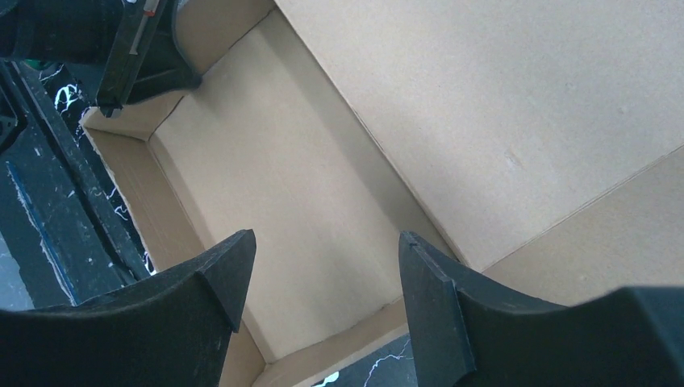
Give the depth of the surface at (146, 240) relative to the camera.
A: 27.1 cm
B: 80.0 cm
C: 15.8 cm
D: 46.6 cm
Answer: A
Any idea how far the surface at (214, 314) is from the surface at (388, 36)?
A: 23.1 cm
B: 14.7 cm
C: 9.4 cm
D: 6.0 cm
Answer: A
What is the distance between the camera and the surface at (214, 314)?
A: 10.1 cm
B: 6.6 cm
Answer: A
